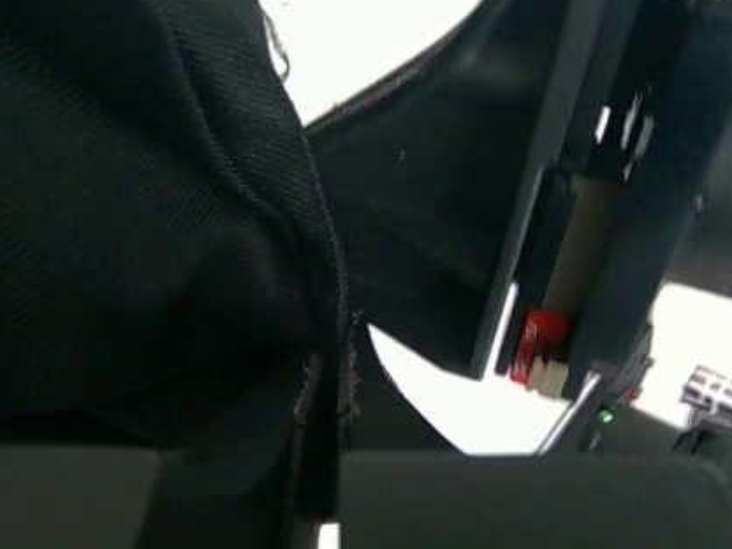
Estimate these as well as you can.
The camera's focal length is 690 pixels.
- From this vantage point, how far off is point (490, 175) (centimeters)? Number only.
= 13.2
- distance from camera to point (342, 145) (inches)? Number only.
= 5.6
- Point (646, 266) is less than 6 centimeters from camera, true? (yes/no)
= No
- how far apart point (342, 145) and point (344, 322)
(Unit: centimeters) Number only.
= 3.7
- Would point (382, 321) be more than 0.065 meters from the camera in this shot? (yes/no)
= Yes
